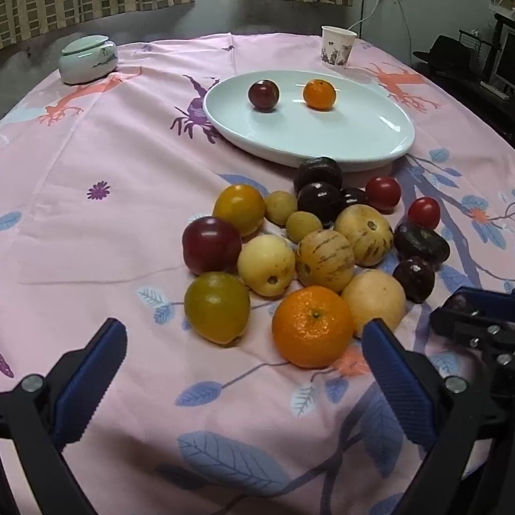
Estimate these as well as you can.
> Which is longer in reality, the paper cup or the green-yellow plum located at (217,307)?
paper cup
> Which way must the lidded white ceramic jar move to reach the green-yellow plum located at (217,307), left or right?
right
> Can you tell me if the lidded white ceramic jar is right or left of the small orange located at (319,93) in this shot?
left
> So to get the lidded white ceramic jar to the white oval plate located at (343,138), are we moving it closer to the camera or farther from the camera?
closer
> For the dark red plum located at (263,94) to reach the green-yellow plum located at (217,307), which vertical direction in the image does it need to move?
down
